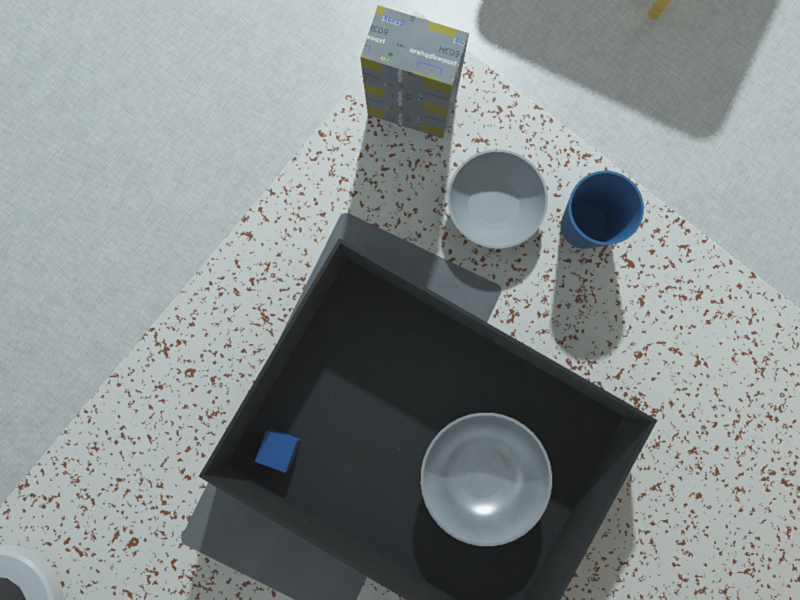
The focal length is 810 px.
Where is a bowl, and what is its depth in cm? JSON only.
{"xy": [486, 479], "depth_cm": 98.6}
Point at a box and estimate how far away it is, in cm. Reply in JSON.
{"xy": [412, 70], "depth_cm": 84.6}
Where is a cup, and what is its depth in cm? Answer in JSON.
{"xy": [602, 210], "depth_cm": 101.4}
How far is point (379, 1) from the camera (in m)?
1.716
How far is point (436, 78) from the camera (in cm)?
84.5
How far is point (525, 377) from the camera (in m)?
1.001
